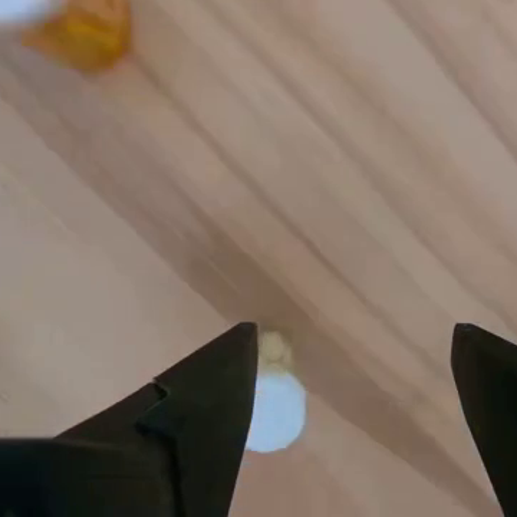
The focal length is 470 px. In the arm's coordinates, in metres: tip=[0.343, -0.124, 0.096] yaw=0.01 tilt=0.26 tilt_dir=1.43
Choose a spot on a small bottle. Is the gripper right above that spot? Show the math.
Small bottle: pixel (76, 29)
Where the gripper would land: (331, 279)
Offset right in the image ≈ -0.089 m
Offset up in the image ≈ 0.091 m
Image right, in the arm's axes = (cos(yaw), sin(yaw)) = (cos(0.01), sin(0.01)) = (1.000, 0.010)
Image up, in the arm's axes = (-sin(yaw), cos(yaw)) = (-0.010, 1.000)
Move = offset right · image right + offset up · image up = -0.089 · (1.000, 0.010) + 0.091 · (-0.010, 1.000) = (-0.090, 0.090) m
Target = tip + move = (0.343, -0.124) + (-0.090, 0.090) = (0.253, -0.034) m
Distance to move = √((-0.090)² + 0.090²) = 0.127 m
Lined up (within 0.02 m)? 0.127 ≥ 0.02, so no
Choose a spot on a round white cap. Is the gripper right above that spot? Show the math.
Round white cap: pixel (280, 401)
Where the gripper would land: (331, 279)
Offset right in the image ≈ -0.020 m
Offset up in the image ≈ -0.032 m
Image right, in the arm's axes = (cos(yaw), sin(yaw)) = (cos(0.01), sin(0.01)) = (1.000, 0.010)
Image up, in the arm's axes = (-sin(yaw), cos(yaw)) = (-0.010, 1.000)
Move = offset right · image right + offset up · image up = -0.020 · (1.000, 0.010) + (-0.032) · (-0.010, 1.000) = (-0.020, -0.032) m
Target = tip + move = (0.343, -0.124) + (-0.020, -0.032) = (0.323, -0.156) m
Distance to move = √((-0.020)² + (-0.032)²) = 0.038 m
Lined up (within 0.02 m)? 0.038 ≥ 0.02, so no
